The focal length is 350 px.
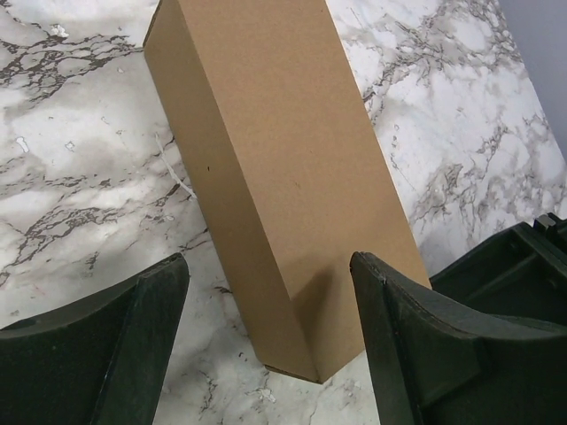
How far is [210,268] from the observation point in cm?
18.2

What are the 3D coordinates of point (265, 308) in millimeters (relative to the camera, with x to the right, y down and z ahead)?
(-10, 42, 161)

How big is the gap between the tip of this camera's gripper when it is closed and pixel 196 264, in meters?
0.05

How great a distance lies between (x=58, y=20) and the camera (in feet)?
0.53

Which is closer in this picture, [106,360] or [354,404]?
[106,360]

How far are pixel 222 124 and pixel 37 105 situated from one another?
8.4 cm

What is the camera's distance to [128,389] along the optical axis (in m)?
0.09

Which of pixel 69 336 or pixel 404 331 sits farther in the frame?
pixel 404 331

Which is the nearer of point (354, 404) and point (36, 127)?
point (36, 127)

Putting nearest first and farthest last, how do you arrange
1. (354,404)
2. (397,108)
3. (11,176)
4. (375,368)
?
(375,368)
(11,176)
(354,404)
(397,108)

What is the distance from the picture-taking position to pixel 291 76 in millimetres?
167

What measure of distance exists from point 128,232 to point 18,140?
58mm

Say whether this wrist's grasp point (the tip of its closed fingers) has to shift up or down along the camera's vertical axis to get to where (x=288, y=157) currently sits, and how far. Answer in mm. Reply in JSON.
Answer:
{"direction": "up", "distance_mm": 45}

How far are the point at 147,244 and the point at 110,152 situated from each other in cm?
4.7

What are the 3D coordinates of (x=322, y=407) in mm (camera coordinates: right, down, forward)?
(21, 112, 203)

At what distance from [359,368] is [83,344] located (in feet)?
0.63

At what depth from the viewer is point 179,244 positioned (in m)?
0.17

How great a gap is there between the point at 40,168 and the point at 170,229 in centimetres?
6.1

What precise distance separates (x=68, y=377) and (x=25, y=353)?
1.4 centimetres

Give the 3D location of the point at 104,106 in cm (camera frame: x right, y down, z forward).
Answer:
(-8.8, -5.4, 16.7)

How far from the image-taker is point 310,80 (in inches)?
6.86

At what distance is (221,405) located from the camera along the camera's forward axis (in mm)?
171

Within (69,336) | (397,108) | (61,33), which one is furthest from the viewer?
(397,108)

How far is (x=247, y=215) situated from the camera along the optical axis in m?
0.15

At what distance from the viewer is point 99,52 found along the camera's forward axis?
6.72 inches

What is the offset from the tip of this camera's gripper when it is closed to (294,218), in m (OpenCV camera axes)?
(0.011, -0.018, 0.003)

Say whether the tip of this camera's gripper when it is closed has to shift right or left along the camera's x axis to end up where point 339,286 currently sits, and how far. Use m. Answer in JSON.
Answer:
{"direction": "right", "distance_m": 0.031}
